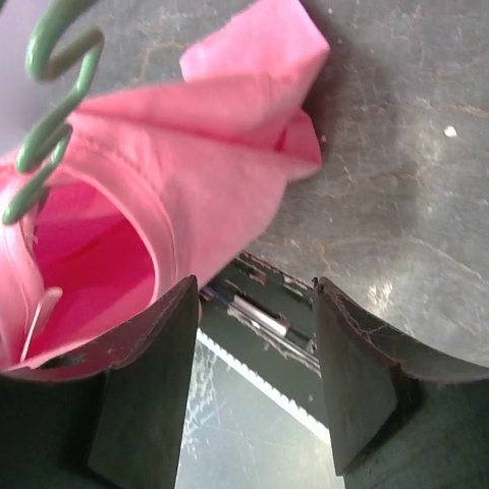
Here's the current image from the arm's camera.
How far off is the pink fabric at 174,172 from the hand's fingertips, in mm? 81 mm
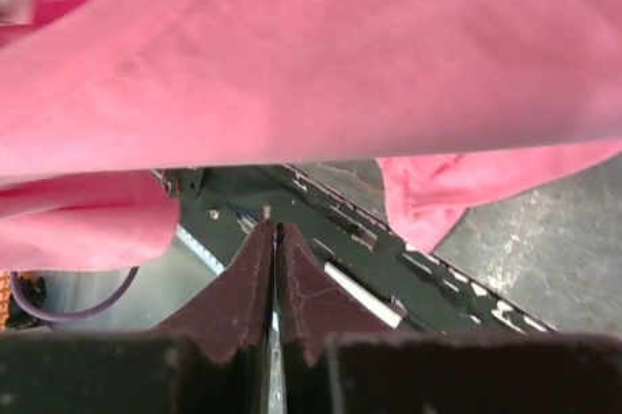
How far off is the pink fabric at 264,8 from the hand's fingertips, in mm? 63 mm
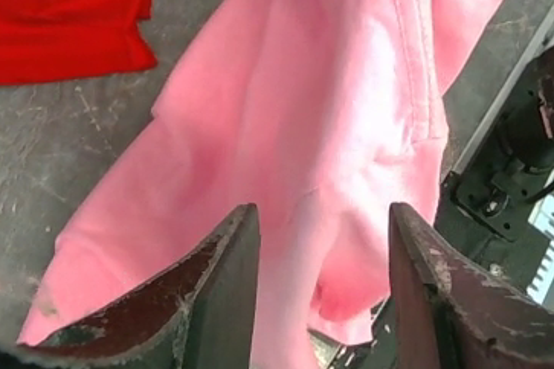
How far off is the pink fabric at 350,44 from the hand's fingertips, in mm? 75 mm
